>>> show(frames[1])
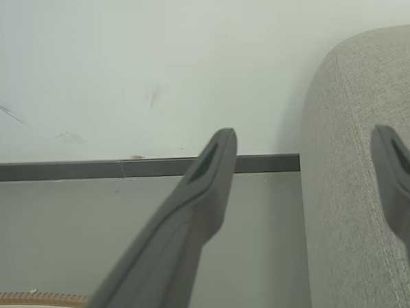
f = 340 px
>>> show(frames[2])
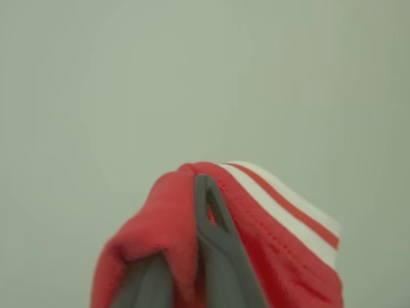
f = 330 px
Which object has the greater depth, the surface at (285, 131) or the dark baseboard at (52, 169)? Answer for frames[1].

The dark baseboard at (52, 169)

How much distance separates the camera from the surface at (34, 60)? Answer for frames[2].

Approximately 0.414 m

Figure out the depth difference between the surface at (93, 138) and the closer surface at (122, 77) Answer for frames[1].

Approximately 0.105 m

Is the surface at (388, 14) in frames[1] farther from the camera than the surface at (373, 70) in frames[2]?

No

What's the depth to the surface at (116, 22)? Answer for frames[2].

Approximately 0.441 m

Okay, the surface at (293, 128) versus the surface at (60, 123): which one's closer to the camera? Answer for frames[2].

The surface at (60, 123)

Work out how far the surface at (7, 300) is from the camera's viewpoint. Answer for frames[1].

Approximately 0.410 m

